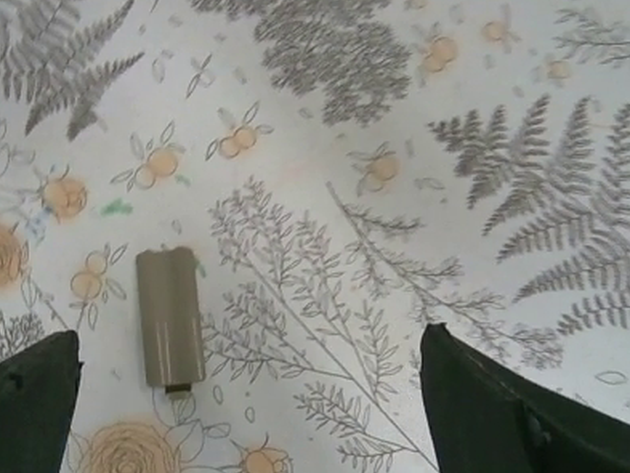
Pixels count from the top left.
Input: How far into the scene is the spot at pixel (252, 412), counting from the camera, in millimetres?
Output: That's 253 mm.
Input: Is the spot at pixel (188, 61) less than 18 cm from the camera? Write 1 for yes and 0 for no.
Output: 0
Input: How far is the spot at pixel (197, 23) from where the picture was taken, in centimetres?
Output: Close to 27.6 cm.
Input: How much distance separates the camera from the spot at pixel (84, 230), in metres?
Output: 0.257 m.
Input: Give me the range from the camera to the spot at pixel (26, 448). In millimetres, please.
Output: Maybe 109 mm.
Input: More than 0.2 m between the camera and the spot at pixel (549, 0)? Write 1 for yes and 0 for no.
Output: 1
